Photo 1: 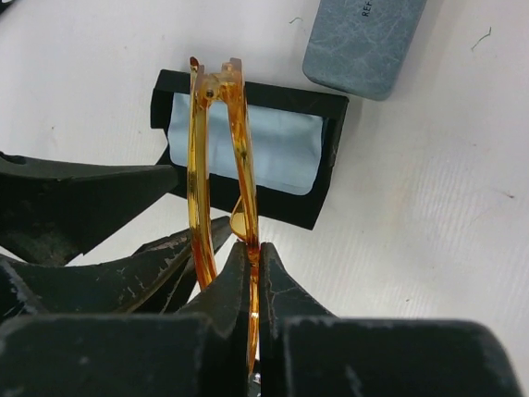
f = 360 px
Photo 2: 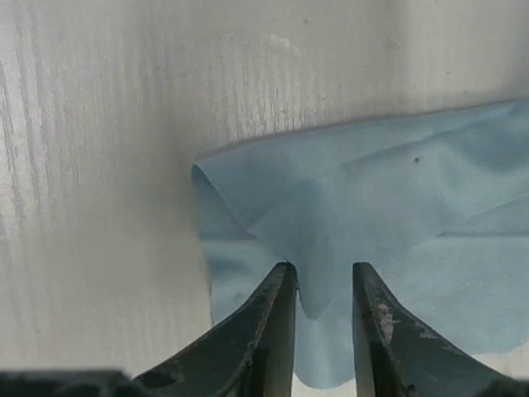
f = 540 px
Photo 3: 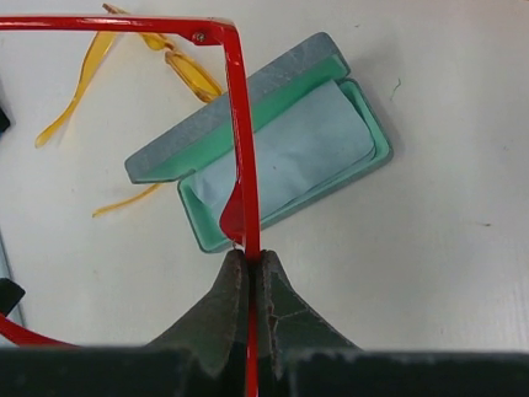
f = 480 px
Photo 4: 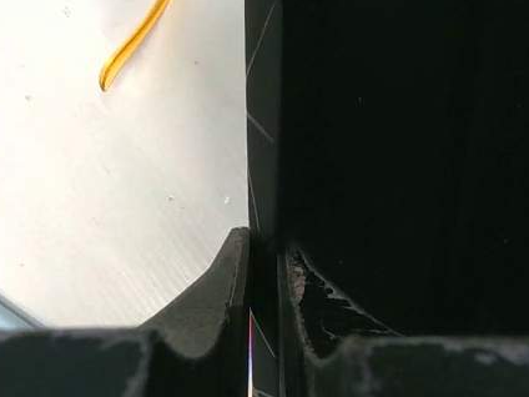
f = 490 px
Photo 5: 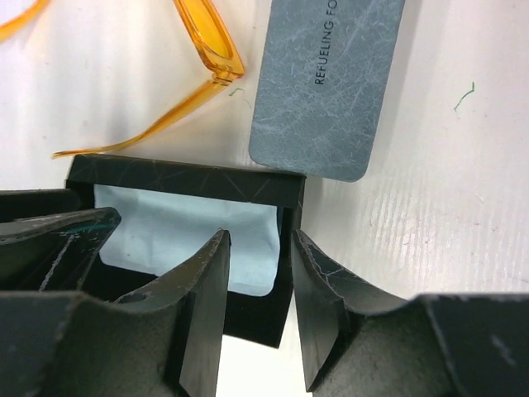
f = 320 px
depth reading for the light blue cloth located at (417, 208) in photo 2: 168 mm.
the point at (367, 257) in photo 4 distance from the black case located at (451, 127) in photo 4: 55 mm.
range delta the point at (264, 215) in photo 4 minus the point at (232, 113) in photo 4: -38 mm.
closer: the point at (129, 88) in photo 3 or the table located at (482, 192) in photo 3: The table located at (482, 192) in photo 3.
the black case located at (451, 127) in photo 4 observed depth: 170 mm.
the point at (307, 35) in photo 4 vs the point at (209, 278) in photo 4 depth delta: 46 mm.
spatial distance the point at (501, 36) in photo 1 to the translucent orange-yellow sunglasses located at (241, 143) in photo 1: 225 mm.
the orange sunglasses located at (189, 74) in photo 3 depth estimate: 377 mm.
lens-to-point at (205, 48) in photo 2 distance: 145 mm.
